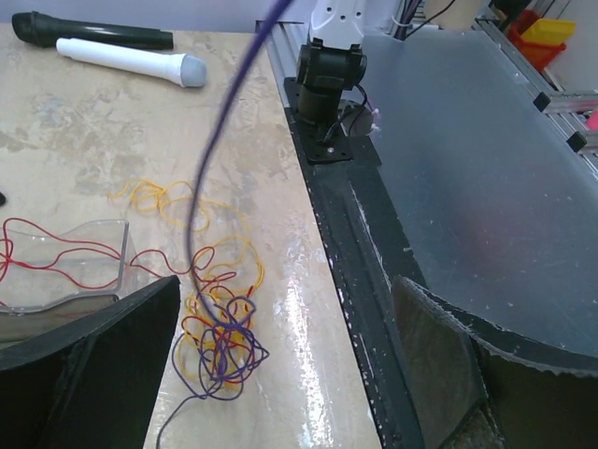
Query: Depth estimate for the spot at (321, 267), please. Measure in centimetres. Answer in JSON.
Result: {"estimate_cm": 44.3}
Query: Depth estimate for the spot at (44, 185), please. Measure in centimetres. Answer in JSON.
Result: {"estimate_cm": 44.5}
Query: Depth estimate for the spot at (389, 245), please. Measure in centimetres. Answer in JSON.
Result: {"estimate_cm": 46.9}
Query: Depth estimate for the spot at (419, 343), please. Measure in centimetres. Answer in JSON.
Result: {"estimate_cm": 11.6}
Query: Depth estimate for the spot at (125, 28), please. Measure in centimetres. Answer in JSON.
Result: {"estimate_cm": 60.6}
